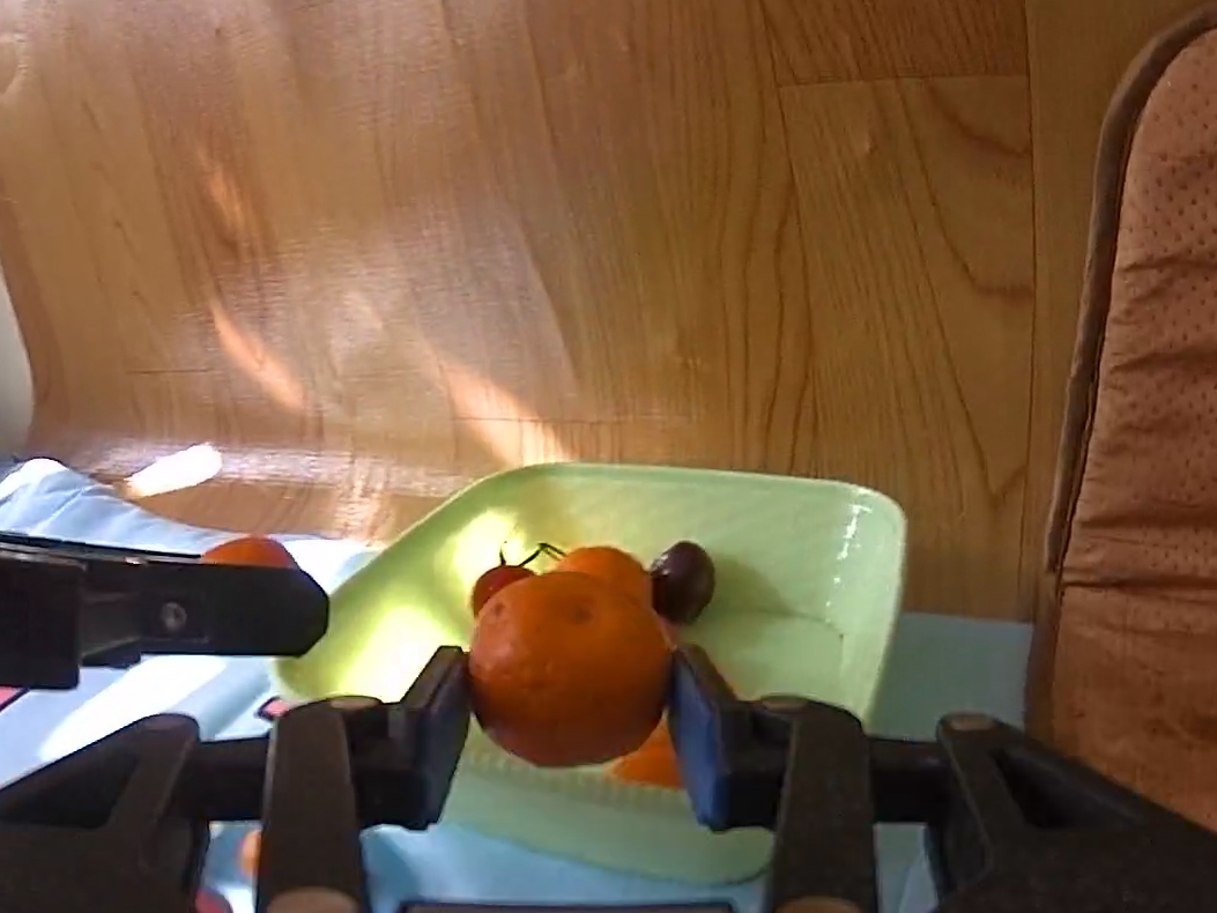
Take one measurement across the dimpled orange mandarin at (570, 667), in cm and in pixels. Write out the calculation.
True size: about 3.3 cm
Edge pixels: (570, 570), (570, 767)
Apparent size = 767 - 570 = 197 px
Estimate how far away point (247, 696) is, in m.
0.311
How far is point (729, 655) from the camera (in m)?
0.306
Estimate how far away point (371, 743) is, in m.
0.099
